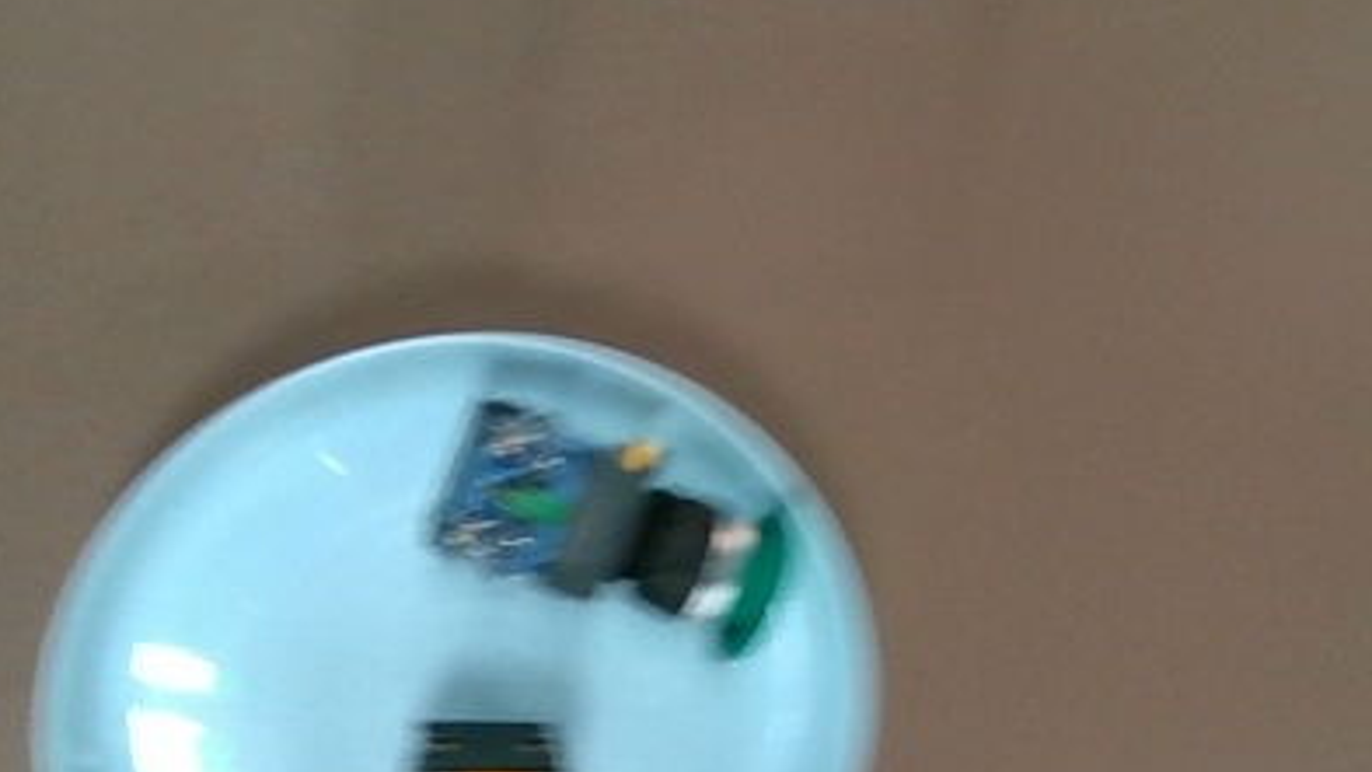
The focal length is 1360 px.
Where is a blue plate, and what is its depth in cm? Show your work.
Position in the image: (260, 637)
Endpoints: (36, 712), (874, 712)
Size in pixels = 874 - 36 = 838 px
Real size ≈ 18.6 cm
Distance = focal length · real size / size in pixels = 1360 · 18.6 / 838 = 30.2 cm
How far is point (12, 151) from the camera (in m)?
0.270
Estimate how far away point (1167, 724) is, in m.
0.383
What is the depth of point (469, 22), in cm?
28.7
